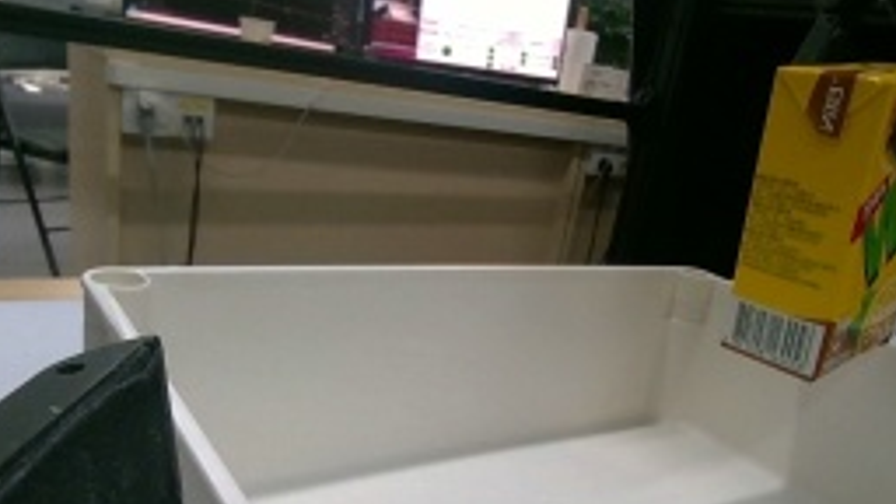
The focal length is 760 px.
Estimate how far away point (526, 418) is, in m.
0.354
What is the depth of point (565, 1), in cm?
216.5
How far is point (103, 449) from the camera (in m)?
0.076
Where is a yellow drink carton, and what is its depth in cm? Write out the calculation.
Location: (841, 201)
Edges: (805, 375), (871, 63)
Span in pixels = sqrt((871 - 805)**2 + (375 - 63)**2) = 319 px
Real span ~ 10.8 cm
Depth = focal length * real span / span in pixels = 760 * 10.8 / 319 = 25.7 cm
